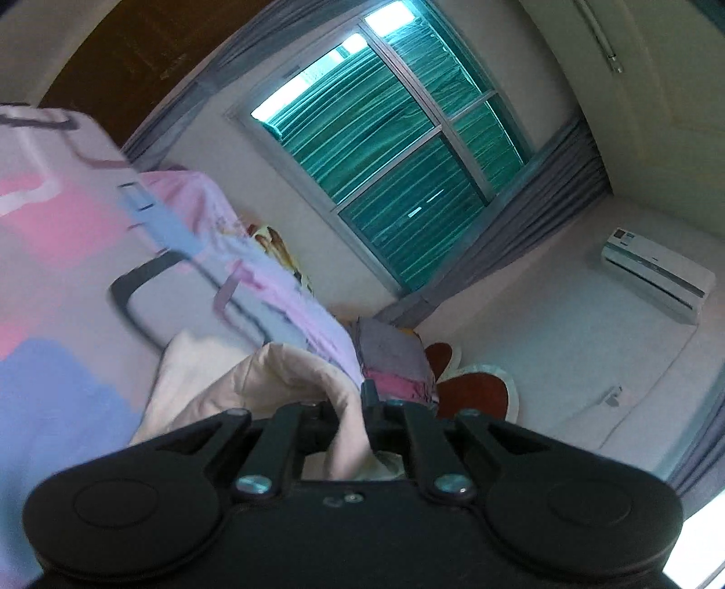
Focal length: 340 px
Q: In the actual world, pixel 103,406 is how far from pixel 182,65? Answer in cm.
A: 195 centimetres
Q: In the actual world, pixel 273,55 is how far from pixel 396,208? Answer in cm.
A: 123 centimetres
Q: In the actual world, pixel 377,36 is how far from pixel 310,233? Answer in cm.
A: 132 centimetres
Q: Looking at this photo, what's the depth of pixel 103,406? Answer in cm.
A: 23 centimetres
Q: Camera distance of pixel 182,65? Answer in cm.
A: 133 centimetres
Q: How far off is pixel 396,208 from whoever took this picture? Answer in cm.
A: 210 centimetres
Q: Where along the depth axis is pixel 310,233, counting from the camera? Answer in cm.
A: 199 centimetres
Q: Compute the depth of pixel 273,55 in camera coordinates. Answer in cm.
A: 148 centimetres
